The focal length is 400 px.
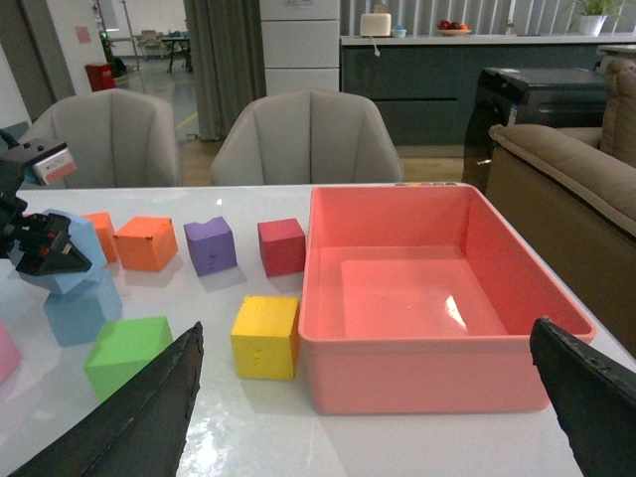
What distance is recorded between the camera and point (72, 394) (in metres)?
0.405

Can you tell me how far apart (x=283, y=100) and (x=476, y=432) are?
36.33 inches

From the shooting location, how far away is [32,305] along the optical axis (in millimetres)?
529

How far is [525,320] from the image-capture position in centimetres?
42.5

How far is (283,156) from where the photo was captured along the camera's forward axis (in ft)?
3.586

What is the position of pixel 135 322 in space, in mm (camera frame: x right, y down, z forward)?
(-186, 81, 400)

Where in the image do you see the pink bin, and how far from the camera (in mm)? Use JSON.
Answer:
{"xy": [417, 378], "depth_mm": 344}

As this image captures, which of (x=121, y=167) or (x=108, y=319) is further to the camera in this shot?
(x=121, y=167)

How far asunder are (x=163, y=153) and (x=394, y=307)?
2.512ft

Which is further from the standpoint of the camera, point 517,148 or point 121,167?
point 517,148

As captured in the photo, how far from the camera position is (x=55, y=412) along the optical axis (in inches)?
15.18

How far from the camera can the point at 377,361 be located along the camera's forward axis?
0.330m

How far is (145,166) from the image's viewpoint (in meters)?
1.044

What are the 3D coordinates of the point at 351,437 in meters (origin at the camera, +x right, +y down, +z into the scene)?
(0.030, 0.178, 0.359)

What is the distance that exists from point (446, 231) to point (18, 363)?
1.938 ft

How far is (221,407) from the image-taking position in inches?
15.29

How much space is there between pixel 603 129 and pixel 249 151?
1.374 m
